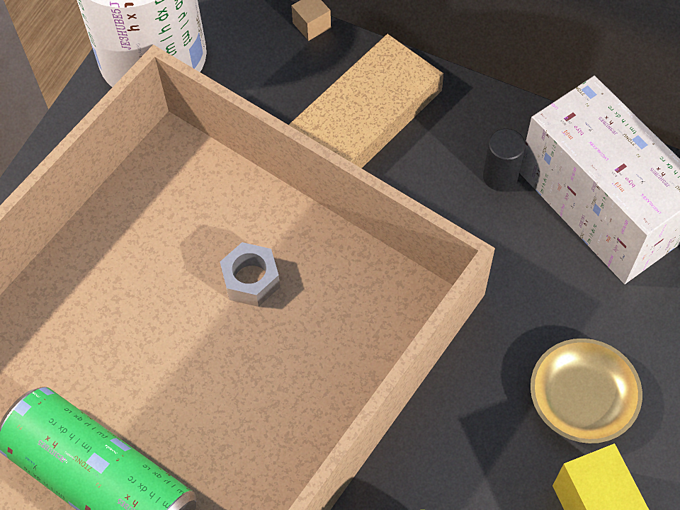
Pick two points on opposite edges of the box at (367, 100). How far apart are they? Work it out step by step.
Physical size ≈ 6.3 cm
Opposite edges: (343, 75), (398, 132)
Size in the image = √((398 - 343)² + (132 - 75)²) = 79 px
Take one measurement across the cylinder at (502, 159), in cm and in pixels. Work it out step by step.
Physical size ≈ 2.6 cm
Opposite edges: (486, 156), (520, 163)
Size in the image = √((520 - 486)² + (163 - 156)²) = 35 px
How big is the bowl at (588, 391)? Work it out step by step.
Physical size ≈ 7.7 cm
Opposite edges: (530, 391), (642, 391)
Size in the image = 642 - 530 = 112 px
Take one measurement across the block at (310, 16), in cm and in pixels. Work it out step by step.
Physical size ≈ 3.0 cm
Opposite edges: (295, 25), (327, 7)
Size in the image = √((327 - 295)² + (25 - 7)²) = 37 px
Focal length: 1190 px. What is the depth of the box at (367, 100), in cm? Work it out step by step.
Distance = focal length · physical size / size in the image = 1190 · 6.3 / 79 = 94.9 cm
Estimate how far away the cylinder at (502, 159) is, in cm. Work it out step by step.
Distance = focal length · physical size / size in the image = 1190 · 2.6 / 35 = 88.4 cm
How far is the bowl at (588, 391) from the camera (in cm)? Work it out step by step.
Distance = focal length · physical size / size in the image = 1190 · 7.7 / 112 = 81.8 cm
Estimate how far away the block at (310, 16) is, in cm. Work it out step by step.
Distance = focal length · physical size / size in the image = 1190 · 3.0 / 37 = 96.5 cm
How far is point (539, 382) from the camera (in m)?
0.834
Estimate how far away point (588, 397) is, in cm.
83.5
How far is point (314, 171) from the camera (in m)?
0.871
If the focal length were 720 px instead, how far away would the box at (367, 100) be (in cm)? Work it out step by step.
Distance = focal length · physical size / size in the image = 720 · 6.3 / 79 = 57.4 cm
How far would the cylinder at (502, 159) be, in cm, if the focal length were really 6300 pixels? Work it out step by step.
Distance = focal length · physical size / size in the image = 6300 · 2.6 / 35 = 468.0 cm
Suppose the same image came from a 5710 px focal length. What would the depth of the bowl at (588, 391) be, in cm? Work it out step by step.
Distance = focal length · physical size / size in the image = 5710 · 7.7 / 112 = 392.6 cm
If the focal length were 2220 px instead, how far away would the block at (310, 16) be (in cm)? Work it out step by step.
Distance = focal length · physical size / size in the image = 2220 · 3.0 / 37 = 180.0 cm
